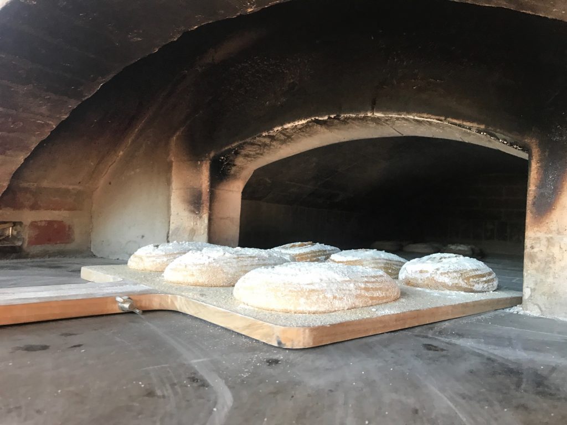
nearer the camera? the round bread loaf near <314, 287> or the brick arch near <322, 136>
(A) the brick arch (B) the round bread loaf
(B) the round bread loaf
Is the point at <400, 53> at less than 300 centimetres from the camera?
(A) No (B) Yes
(B) Yes
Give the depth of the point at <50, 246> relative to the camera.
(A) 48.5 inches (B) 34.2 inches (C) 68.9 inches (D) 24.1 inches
(C) 68.9 inches
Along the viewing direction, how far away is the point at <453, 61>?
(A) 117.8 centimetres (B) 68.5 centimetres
(A) 117.8 centimetres
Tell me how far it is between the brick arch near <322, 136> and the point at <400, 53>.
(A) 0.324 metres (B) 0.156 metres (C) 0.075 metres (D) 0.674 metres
(A) 0.324 metres
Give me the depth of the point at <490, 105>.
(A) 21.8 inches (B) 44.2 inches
(B) 44.2 inches
